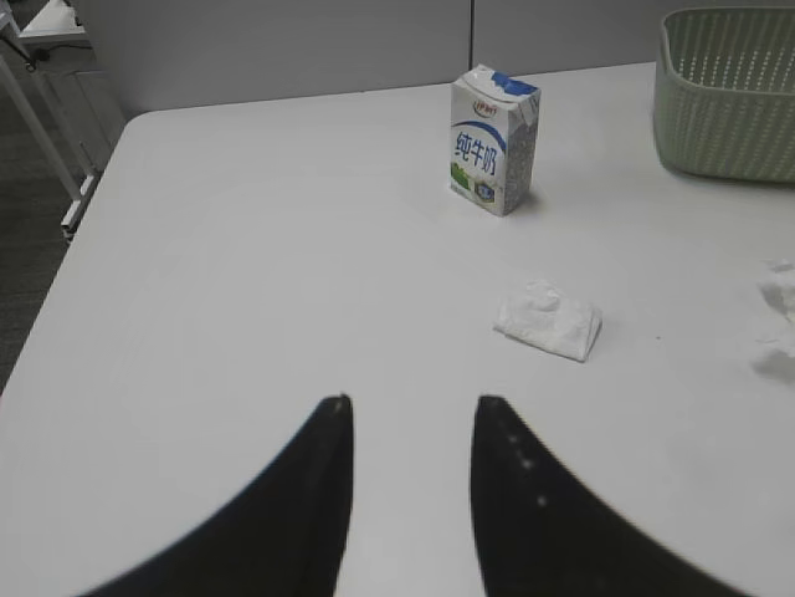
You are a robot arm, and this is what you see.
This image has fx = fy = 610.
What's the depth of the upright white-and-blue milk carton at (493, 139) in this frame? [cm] Around 46.3 cm.
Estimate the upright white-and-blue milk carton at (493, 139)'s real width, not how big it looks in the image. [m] Close to 0.068 m.
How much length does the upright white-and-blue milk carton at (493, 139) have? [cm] I'd put the upright white-and-blue milk carton at (493, 139) at 10.9 cm.
